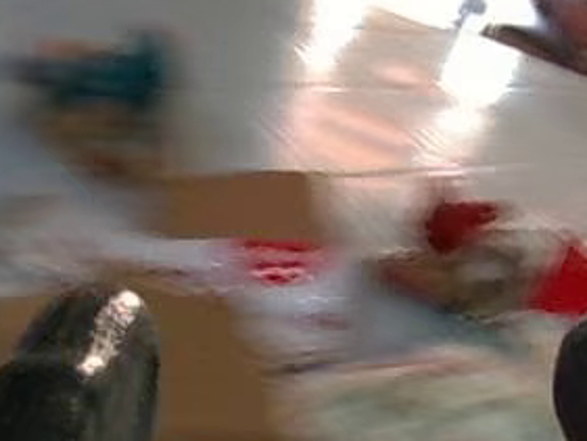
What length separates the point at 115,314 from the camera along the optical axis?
94 millimetres

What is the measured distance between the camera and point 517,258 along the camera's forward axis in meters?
0.348

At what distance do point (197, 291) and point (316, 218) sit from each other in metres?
0.054

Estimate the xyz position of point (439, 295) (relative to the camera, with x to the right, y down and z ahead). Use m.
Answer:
(0.060, 0.031, 0.349)

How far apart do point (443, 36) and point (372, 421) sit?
2.174 feet

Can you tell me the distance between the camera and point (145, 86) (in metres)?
0.354

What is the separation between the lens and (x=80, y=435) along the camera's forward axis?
0.070m

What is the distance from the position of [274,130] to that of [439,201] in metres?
0.151

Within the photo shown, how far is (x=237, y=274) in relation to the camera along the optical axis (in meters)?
0.302

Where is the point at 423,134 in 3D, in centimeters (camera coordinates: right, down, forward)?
(8.5, -5.7, 56.5)

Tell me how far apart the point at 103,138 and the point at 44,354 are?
279mm

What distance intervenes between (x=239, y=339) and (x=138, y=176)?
0.348 feet

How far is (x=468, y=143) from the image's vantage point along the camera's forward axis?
579mm

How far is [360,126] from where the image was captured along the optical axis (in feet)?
1.757

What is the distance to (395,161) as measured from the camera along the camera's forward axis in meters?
0.504

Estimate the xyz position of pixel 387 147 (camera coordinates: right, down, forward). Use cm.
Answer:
(5.7, -4.5, 52.1)

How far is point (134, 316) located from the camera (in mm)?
98
